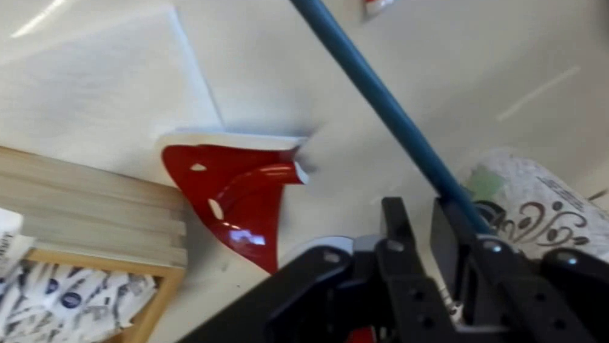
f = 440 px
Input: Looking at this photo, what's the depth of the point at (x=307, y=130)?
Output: I'd estimate 25.9 cm.
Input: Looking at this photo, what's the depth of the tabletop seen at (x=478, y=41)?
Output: 24.8 cm, roughly.
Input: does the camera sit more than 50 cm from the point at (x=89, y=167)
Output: No.
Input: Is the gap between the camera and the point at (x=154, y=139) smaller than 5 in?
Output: No.
